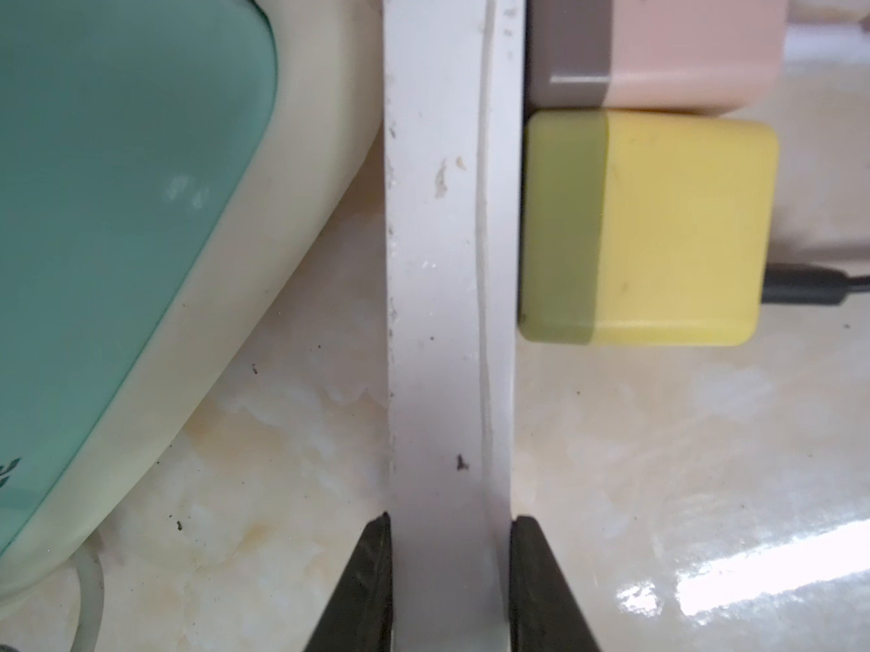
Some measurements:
<question>A gripper sweeps horizontally across the image from the right edge to the left edge. Which does it pass first, the pink charger at <689, 14> or the white power strip at <442, 227>?</question>
<answer>The pink charger.</answer>
<question>If the yellow charger at <649, 230> were slid sideways to the nearer side edge of the photo, which edge would it reach, right or left?</question>
<answer>Right.</answer>
<question>If the pink charger at <689, 14> and the white power strip at <442, 227> swapped places, would the pink charger at <689, 14> end up farther left in the picture?</question>
<answer>Yes.</answer>
<question>If a banner gradually covered the image from the bottom up, which of the pink charger at <689, 14> or the yellow charger at <649, 230> would be hidden first?</question>
<answer>The yellow charger.</answer>
